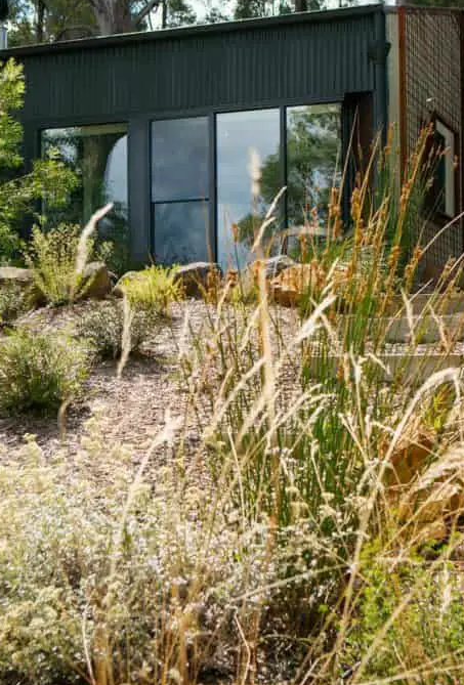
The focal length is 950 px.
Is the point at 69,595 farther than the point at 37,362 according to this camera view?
No

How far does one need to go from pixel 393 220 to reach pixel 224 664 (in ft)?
17.3

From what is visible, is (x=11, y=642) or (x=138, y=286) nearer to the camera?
(x=11, y=642)

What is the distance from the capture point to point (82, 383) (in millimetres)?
5153

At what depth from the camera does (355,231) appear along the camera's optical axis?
8.85ft

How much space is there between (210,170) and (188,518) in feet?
26.6

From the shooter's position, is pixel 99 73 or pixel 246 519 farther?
pixel 99 73

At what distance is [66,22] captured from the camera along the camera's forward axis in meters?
20.6

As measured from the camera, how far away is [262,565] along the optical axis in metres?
2.38

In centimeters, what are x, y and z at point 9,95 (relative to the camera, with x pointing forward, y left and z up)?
(689, 160, 177)

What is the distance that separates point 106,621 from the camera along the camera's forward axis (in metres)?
2.05

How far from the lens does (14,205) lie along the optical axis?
7.05 m

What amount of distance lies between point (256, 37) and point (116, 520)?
8.90 metres

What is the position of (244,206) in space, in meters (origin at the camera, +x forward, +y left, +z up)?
(10.66, -0.14, 1.52)

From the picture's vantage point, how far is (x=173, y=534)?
241cm

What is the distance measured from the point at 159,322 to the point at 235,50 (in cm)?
530

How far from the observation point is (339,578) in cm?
258

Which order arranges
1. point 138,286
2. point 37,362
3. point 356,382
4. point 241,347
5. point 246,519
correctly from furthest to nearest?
point 138,286 → point 37,362 → point 241,347 → point 246,519 → point 356,382

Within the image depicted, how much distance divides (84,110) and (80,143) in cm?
42

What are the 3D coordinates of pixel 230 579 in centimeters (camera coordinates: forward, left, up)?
(245, 0, -61)

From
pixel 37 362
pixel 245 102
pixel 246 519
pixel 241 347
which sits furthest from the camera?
pixel 245 102

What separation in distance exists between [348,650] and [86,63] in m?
10.3

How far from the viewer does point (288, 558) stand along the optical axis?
2567 millimetres
